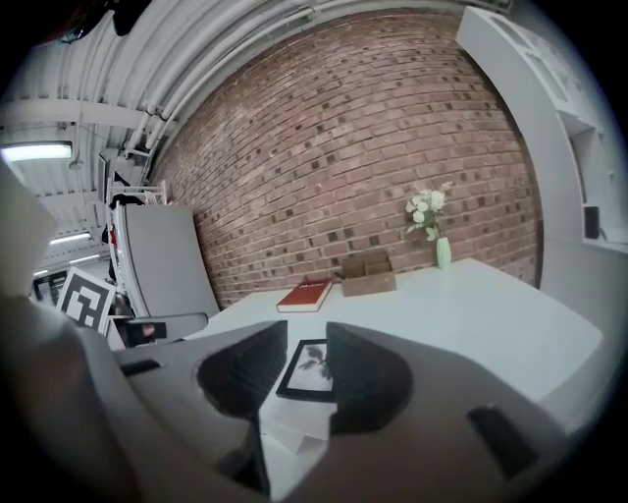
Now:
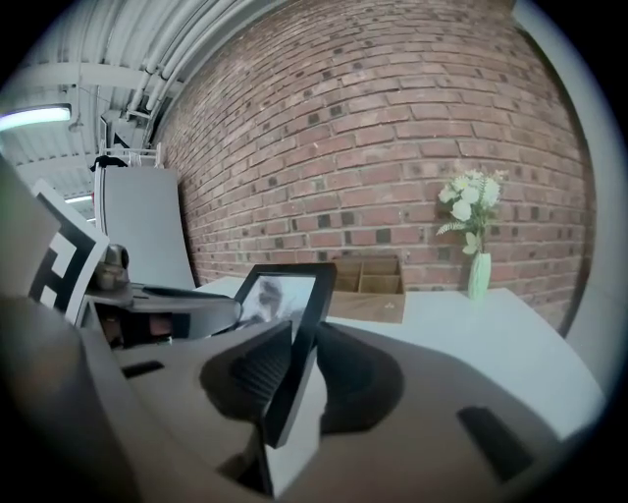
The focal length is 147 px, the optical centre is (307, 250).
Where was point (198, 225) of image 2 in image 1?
[218, 253]
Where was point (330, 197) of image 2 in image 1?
[334, 220]
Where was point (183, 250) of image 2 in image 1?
[205, 276]
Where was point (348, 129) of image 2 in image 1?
[341, 172]
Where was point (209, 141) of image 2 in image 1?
[223, 181]
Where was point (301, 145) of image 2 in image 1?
[309, 185]
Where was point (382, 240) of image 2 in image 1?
[374, 243]
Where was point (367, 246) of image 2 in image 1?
[365, 248]
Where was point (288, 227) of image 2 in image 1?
[306, 244]
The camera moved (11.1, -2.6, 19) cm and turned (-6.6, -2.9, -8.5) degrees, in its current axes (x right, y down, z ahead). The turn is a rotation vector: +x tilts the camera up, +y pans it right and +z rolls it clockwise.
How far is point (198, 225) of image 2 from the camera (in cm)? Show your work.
Same point in image 1: (218, 253)
Lens distortion: too large to triangulate
Depth by eye ≈ 81.6 cm
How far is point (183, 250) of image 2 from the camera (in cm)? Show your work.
Same point in image 1: (205, 276)
Lens distortion: too large to triangulate
Depth by eye ≈ 82.4 cm
